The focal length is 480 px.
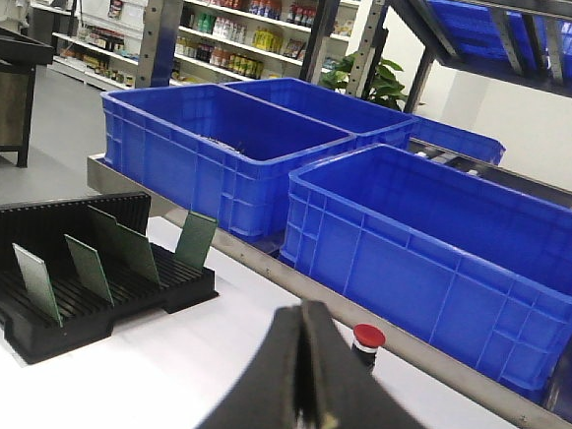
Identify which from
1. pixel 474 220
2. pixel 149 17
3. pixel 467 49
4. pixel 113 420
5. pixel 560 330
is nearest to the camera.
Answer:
pixel 113 420

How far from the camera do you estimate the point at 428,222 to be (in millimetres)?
941

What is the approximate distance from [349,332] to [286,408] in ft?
2.159

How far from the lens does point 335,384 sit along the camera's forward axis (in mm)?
79

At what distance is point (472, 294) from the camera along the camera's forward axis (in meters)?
0.609

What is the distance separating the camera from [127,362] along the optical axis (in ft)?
1.742

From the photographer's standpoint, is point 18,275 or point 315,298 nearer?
point 18,275

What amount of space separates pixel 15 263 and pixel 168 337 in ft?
0.705

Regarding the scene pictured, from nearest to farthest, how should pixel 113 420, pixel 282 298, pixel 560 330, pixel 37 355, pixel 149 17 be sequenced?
pixel 113 420 < pixel 37 355 < pixel 560 330 < pixel 282 298 < pixel 149 17

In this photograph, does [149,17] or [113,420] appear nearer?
[113,420]

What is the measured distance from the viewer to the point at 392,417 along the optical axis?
0.070 metres

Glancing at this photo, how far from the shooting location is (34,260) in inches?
18.96

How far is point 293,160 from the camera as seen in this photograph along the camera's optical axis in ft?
2.690

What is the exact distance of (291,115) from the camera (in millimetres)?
1097

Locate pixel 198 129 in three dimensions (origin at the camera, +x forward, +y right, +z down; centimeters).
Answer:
(119.9, -21.6, -21.0)

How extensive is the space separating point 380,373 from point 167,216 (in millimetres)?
496

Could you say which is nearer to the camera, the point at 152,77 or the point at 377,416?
the point at 377,416

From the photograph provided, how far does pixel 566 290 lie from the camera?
818mm

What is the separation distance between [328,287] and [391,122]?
676mm

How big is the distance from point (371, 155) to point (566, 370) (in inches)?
18.96

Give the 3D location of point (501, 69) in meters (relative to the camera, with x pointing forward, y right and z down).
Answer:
(2.314, 1.030, -0.694)

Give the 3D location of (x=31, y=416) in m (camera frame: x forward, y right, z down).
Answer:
(0.436, -0.225, 0.178)

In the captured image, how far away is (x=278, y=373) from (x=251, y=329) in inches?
22.94
